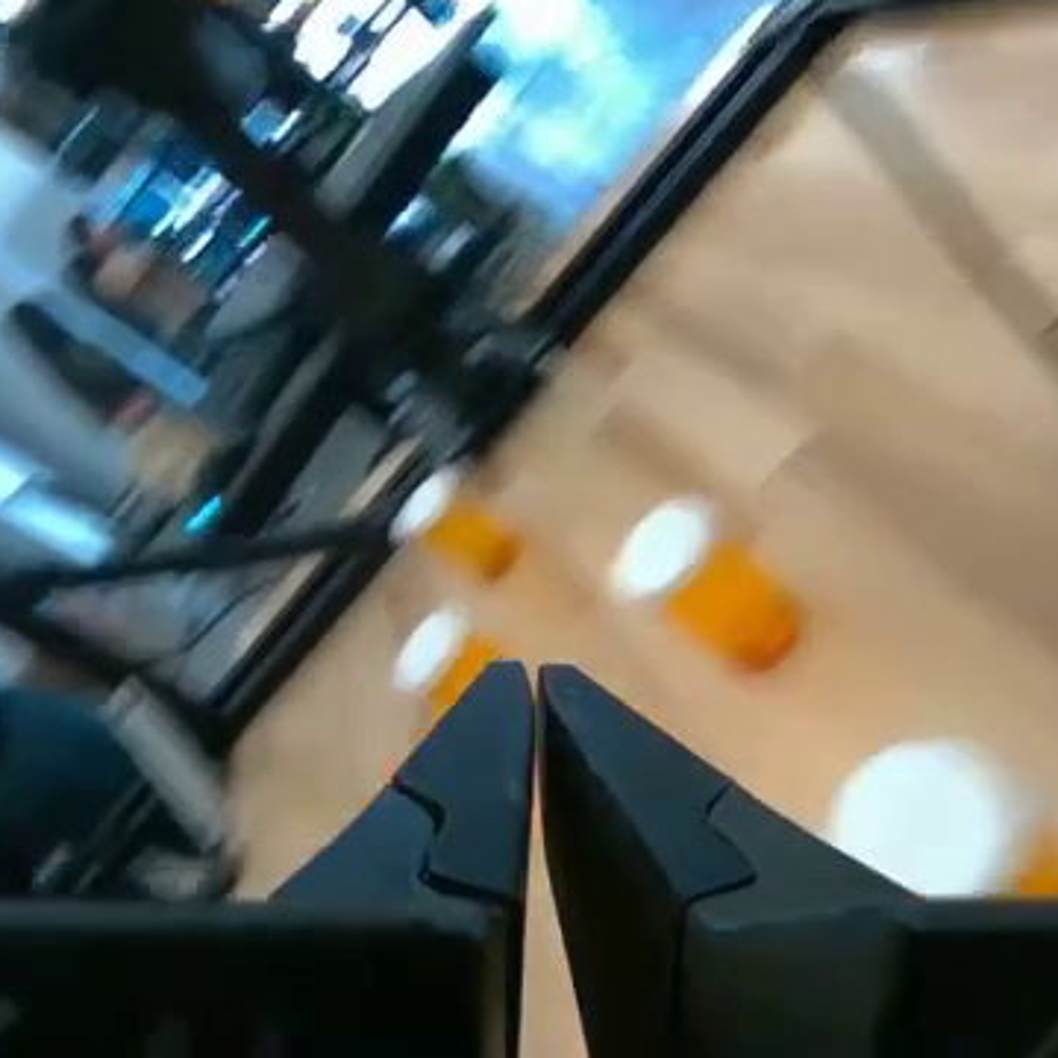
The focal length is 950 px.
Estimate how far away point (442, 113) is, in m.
1.159
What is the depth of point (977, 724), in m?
0.295
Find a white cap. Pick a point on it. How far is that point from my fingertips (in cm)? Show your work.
Where the fingertips would meet: at (542, 698), depth ~ 10.9 cm
White cap: at (936, 818), depth ~ 21.7 cm
Ahead = object depth - fingertip depth = 21.7 - 10.9 = 10.8 cm
Right of the fingertips ~ 10.1 cm
Down from the fingertips ~ 4.6 cm
Straight-line distance = sqrt(ahead**2 + right**2 + down**2) = sqrt(10.8**2 + 10.1**2 + 4.6**2) = 15.5 cm
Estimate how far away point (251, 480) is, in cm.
112.2
